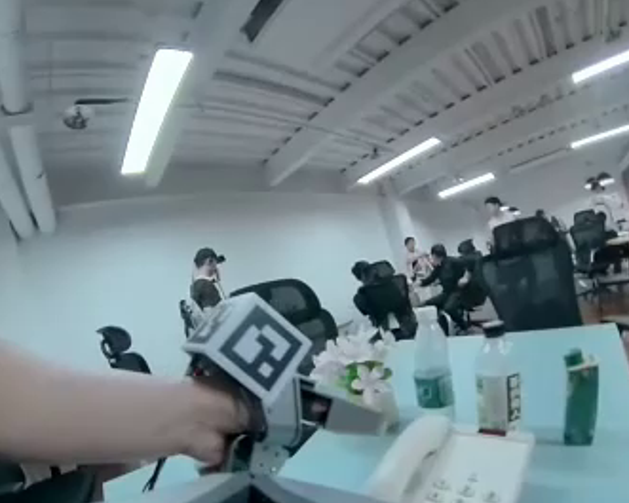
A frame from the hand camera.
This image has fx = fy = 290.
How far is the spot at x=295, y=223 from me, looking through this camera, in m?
The camera is 3.890 m from the spot at x=295, y=223.

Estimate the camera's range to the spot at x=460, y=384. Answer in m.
Somewhere near 0.607 m.

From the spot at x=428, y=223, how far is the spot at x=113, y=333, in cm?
~517.0 cm

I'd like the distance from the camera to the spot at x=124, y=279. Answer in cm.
241.8 cm from the camera.

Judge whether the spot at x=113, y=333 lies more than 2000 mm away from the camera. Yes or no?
No.

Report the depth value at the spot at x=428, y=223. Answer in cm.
Close to 528.3 cm.

